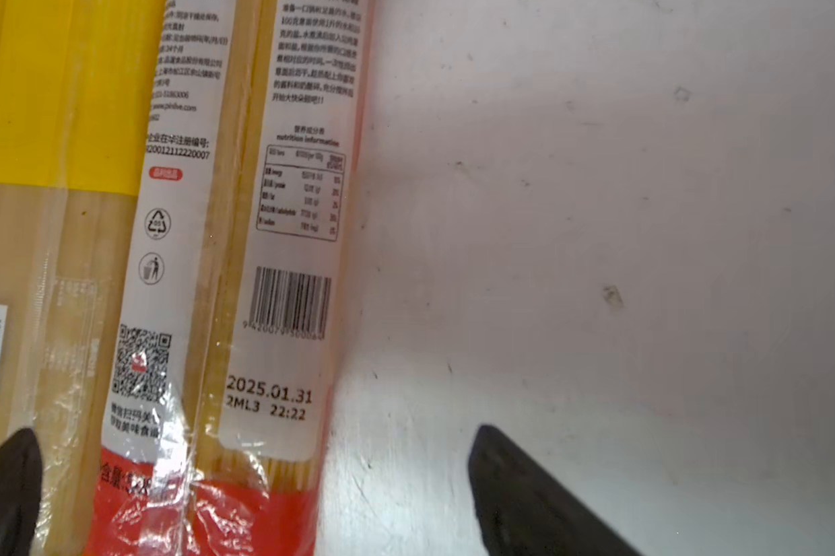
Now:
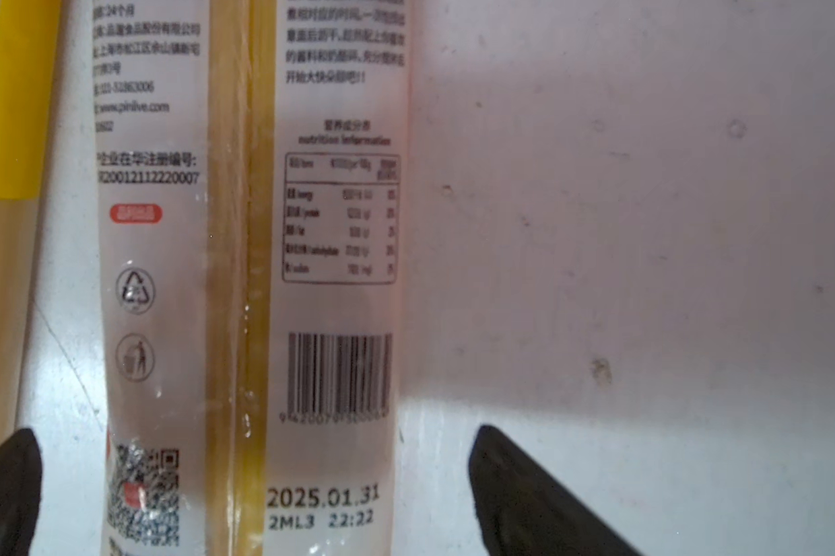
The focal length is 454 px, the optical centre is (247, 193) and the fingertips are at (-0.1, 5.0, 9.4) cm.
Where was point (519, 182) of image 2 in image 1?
[514, 153]
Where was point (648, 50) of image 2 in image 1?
[599, 48]
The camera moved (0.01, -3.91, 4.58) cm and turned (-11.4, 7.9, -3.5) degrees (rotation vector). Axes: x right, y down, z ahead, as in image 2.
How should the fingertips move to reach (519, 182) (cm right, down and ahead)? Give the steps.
Match in image 1: (514, 153)
Lens distortion: small
Without the rotation = (514, 153) rotated by (11.4, -7.9, 3.5) degrees = (447, 79)
Disparity in y = 79 - 182 = -103 px
Pixels from centre = 79 - 193 = -114 px
Depth = (focal length · move down - pixels from centre · move ahead) / disparity = (454 · (-3.91) - (-114) · 4.58) / (-103) = (-1775.14 - (-522.12)) / (-103) = -1253.02 / (-103) = 12.2 cm
Right of the camera = (x - centre x) · depth / focal length = (519 - 247) · 12.2 / 454 = 7.3 cm
Down from the camera = (y - centre y) · depth / focal length = (182 - 193) · 12.2 / 454 = -0.3 cm
Offset = (right, down, depth) - fingertips = (7.3, -0.3, 12.2) - (-0.1, 5.0, 9.4) = (7.4, -5.3, 2.8) cm
Between the fingers? no
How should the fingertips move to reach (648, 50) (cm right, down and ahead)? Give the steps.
Match in image 1: (599, 48)
Lens distortion: small
Without the rotation = (599, 48) rotated by (11.4, -7.9, 3.5) degrees = (541, -19)
Disparity in x = 541 - 648 = -107 px
Pixels from centre = 541 - 247 = 294 px
Depth = (focal length · move right - pixels from centre · move ahead) / disparity = (454 · 0.01 - 294 · 4.58) / (-107) = (4.54 - 1346.52) / (-107) = -1341.98 / (-107) = 12.5 cm
Right of the camera ≈ 11.1 cm
Down from the camera ≈ -3.7 cm
Offset = (right, down, depth) - fingertips = (11.1, -3.7, 12.5) - (-0.1, 5.0, 9.4) = (11.2, -8.7, 3.1) cm
Between the fingers? no
